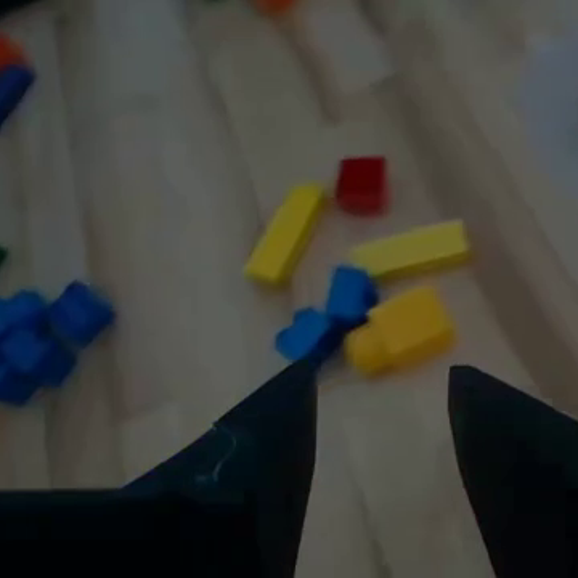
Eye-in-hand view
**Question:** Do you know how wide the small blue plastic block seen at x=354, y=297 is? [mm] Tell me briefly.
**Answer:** Close to 29mm.

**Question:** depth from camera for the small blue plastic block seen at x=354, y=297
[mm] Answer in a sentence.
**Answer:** I'd say 302mm.

